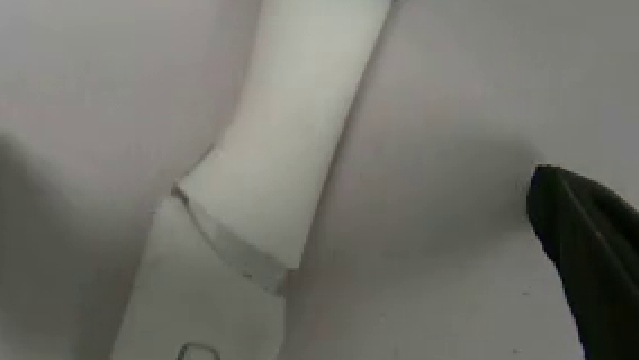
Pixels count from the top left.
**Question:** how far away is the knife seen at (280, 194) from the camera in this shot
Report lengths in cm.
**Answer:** 15.0

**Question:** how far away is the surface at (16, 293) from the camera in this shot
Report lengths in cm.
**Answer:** 15.1

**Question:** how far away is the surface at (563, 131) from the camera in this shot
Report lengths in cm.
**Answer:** 17.2

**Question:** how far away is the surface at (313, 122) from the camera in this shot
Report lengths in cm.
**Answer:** 14.8

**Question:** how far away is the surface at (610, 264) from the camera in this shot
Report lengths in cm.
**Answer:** 10.8

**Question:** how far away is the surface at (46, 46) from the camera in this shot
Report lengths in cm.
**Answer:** 14.8

